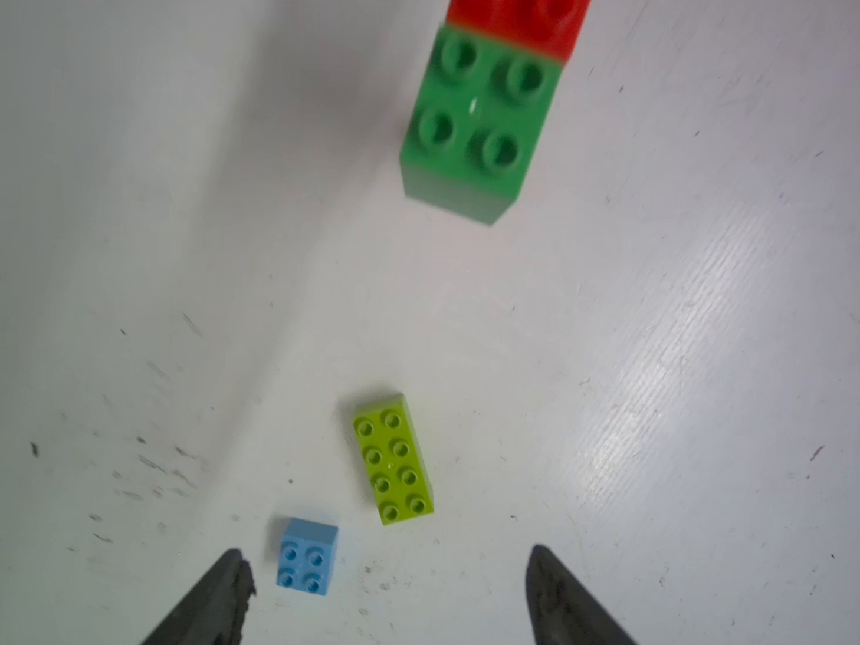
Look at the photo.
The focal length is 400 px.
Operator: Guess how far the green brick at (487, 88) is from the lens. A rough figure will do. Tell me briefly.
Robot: The green brick at (487, 88) lies at roughly 9 cm from the camera.
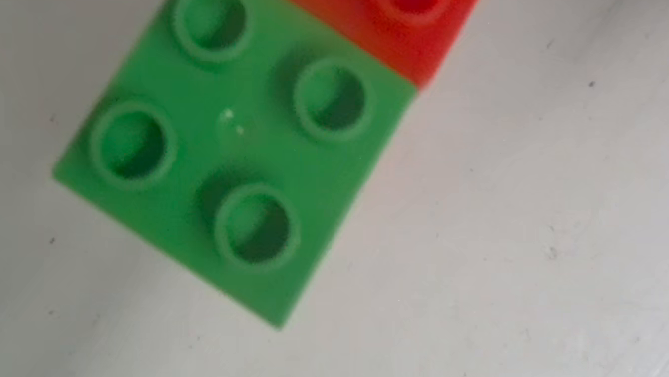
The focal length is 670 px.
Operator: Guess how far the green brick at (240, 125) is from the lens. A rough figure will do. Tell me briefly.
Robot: The green brick at (240, 125) lies at roughly 8 cm from the camera.
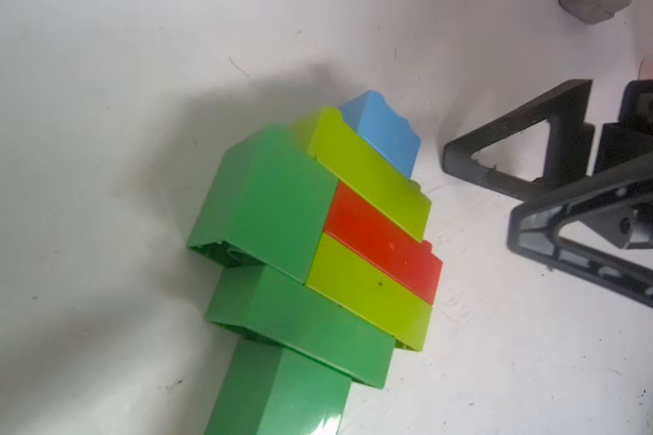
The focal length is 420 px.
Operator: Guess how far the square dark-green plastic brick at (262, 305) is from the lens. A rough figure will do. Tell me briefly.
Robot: The square dark-green plastic brick at (262, 305) lies at roughly 13 cm from the camera.
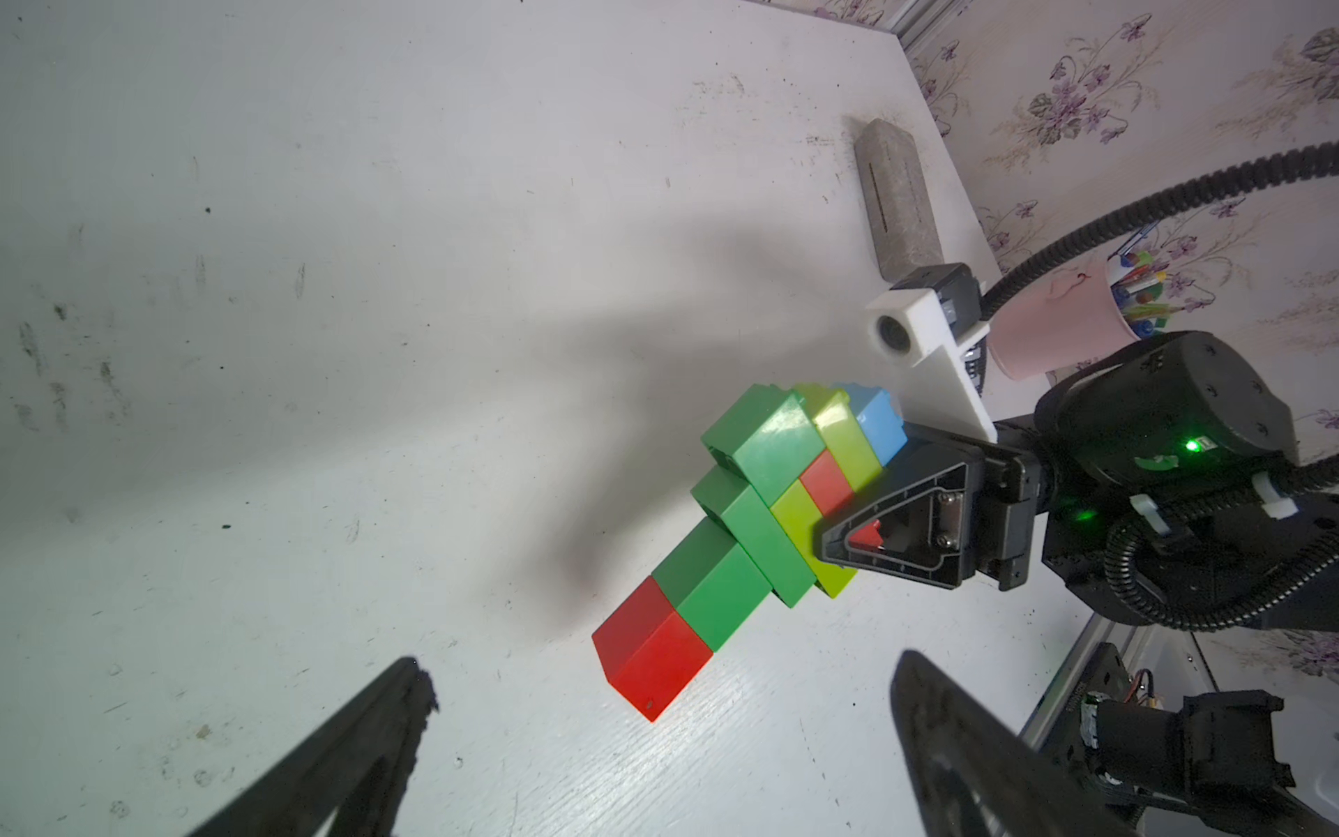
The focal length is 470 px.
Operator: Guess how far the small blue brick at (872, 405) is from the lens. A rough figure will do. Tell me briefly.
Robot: The small blue brick at (872, 405) lies at roughly 23 cm from the camera.
